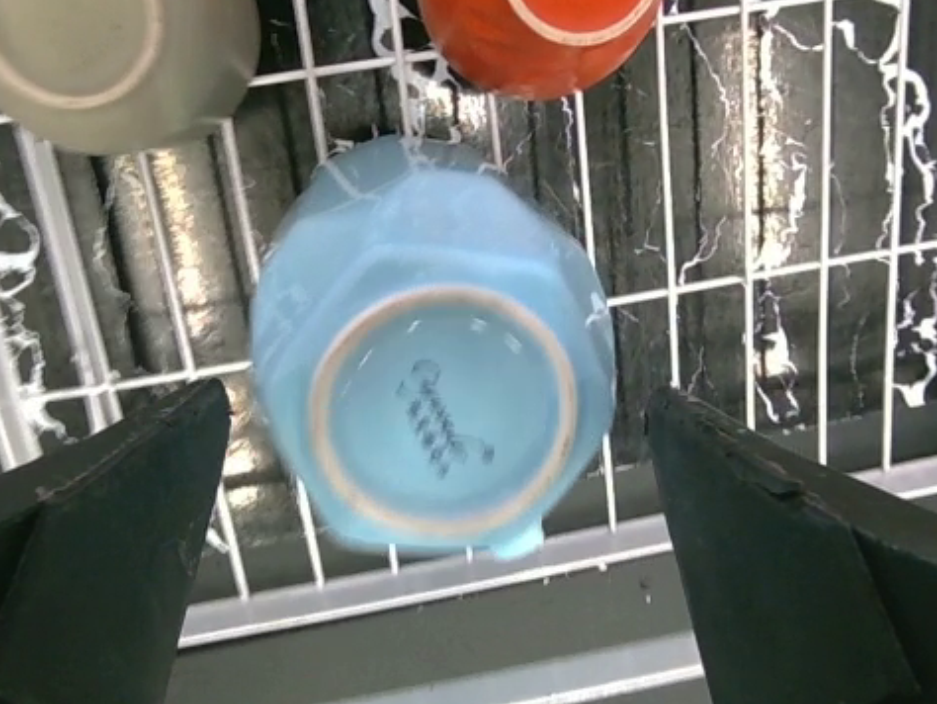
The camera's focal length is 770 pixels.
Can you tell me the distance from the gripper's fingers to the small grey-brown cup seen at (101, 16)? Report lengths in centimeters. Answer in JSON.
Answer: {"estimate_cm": 11}
